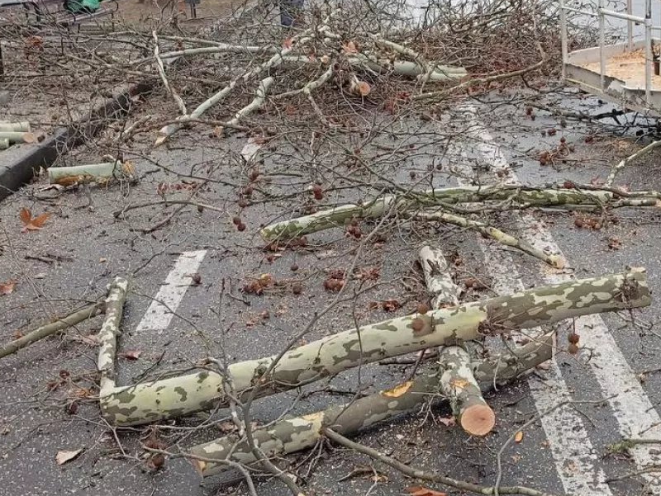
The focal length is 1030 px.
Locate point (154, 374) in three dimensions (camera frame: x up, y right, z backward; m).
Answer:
(-0.49, -0.69, -4.13)

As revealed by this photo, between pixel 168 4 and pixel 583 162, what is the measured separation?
1337cm

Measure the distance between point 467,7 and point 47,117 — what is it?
5.03 meters

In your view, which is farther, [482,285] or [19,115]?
[19,115]

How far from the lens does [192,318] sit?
4819 millimetres

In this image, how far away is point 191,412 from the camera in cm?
370

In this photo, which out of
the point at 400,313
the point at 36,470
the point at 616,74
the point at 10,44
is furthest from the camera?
the point at 10,44

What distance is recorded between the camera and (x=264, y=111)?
8.98 m

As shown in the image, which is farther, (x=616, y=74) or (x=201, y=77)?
(x=201, y=77)

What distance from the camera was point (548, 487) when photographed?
3199mm

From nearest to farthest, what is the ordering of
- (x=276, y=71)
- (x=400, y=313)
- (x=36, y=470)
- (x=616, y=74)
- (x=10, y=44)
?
(x=36, y=470), (x=400, y=313), (x=616, y=74), (x=276, y=71), (x=10, y=44)

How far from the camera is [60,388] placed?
13.7 feet

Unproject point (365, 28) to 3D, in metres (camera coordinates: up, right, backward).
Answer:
(2.31, 0.37, -10.74)

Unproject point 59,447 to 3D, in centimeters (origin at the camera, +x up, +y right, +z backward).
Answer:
(-70, -95, -373)

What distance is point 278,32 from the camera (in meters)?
10.5

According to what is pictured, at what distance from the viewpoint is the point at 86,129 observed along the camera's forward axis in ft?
29.5

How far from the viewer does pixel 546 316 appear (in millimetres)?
3738

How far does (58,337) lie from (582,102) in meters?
6.34

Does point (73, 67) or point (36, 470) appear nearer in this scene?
point (36, 470)

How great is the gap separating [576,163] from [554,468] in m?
4.28

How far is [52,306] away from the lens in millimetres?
5072

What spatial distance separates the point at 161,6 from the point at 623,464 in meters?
16.0

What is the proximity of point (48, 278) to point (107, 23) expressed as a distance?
7303mm
